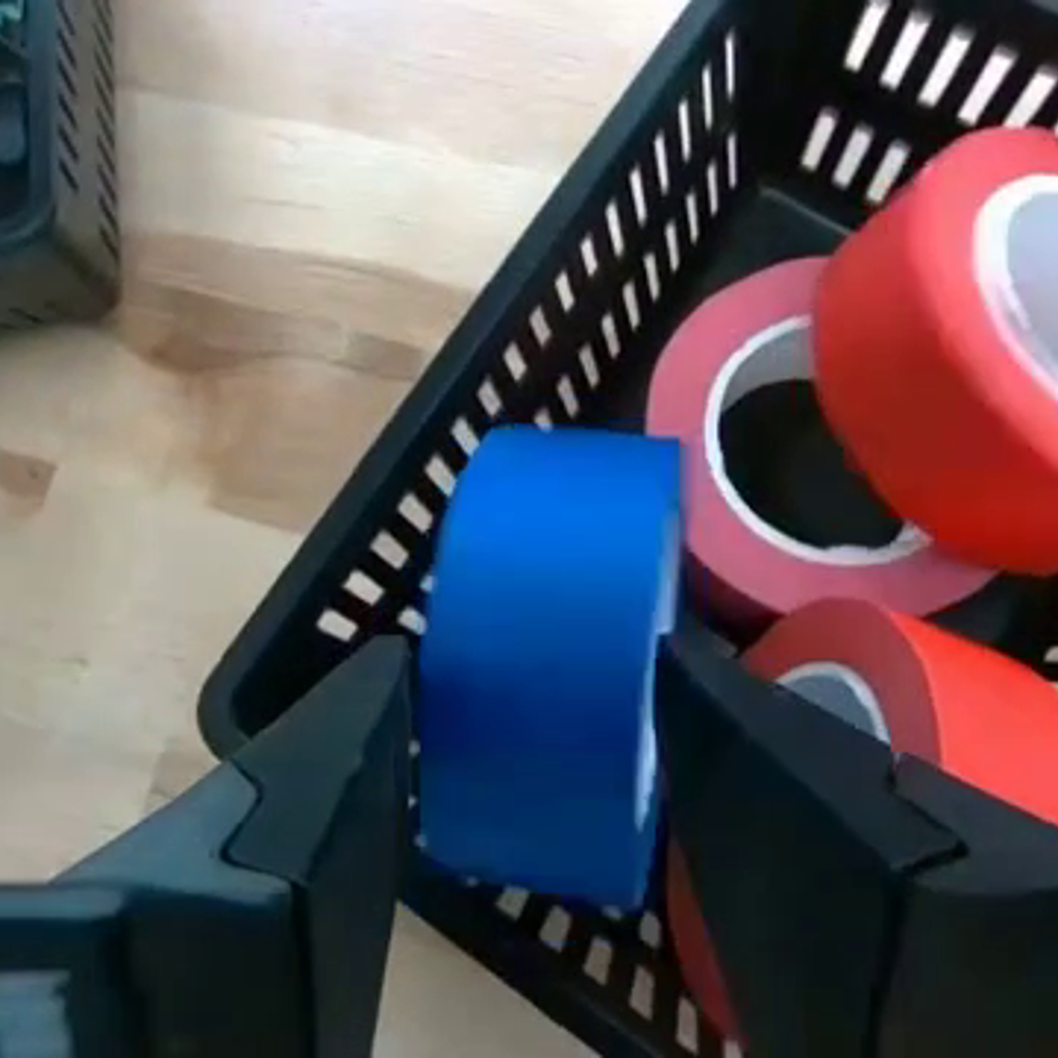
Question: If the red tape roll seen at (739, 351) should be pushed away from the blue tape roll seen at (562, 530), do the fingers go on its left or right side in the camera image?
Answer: left

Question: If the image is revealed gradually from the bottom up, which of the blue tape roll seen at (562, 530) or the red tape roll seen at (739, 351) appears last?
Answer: the red tape roll

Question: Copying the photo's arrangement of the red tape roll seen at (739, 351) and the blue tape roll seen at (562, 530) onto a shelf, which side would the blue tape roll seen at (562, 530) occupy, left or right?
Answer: left

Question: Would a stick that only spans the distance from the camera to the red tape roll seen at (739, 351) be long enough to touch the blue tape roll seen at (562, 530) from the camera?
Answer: yes

